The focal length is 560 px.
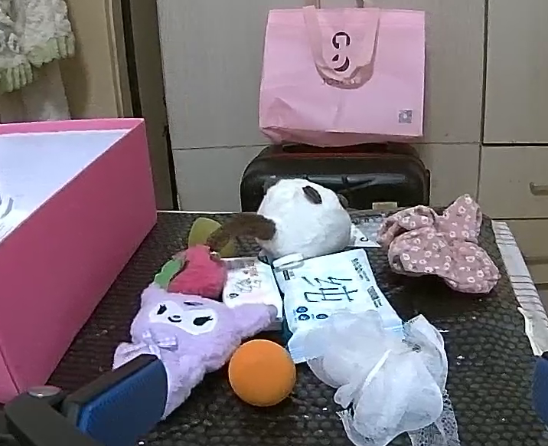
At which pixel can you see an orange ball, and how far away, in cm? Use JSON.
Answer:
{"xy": [262, 372], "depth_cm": 32.4}

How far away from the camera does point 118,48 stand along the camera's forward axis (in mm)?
1332

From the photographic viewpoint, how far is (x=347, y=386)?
0.31 metres

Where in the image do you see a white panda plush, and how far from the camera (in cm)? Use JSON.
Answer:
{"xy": [303, 221], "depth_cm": 45.2}

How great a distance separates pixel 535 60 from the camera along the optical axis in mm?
1097

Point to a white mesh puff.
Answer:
(395, 382)

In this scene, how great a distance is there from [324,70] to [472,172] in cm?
42.5

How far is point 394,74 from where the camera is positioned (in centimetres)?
103.0

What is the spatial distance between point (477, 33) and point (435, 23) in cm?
9.2

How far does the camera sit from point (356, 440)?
0.962 ft

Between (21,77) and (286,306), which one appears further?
(21,77)

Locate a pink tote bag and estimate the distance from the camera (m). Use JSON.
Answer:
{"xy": [341, 75], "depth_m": 1.053}

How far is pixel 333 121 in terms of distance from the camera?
1.06 meters

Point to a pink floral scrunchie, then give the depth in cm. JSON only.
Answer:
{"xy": [441, 247], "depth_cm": 41.4}

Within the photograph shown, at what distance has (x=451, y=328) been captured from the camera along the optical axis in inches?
15.35

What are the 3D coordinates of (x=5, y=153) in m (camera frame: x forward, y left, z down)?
(0.586, 0.301, -0.077)

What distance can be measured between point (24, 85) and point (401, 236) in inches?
41.30

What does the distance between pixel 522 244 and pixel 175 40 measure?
36.67 inches

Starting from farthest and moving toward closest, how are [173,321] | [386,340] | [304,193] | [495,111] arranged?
[495,111], [304,193], [173,321], [386,340]

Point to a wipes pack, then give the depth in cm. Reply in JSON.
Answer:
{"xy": [330, 297], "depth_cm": 40.2}

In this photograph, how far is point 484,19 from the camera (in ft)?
3.53

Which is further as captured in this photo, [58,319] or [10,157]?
[10,157]

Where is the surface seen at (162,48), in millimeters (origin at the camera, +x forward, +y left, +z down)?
(1190, 248, -375)
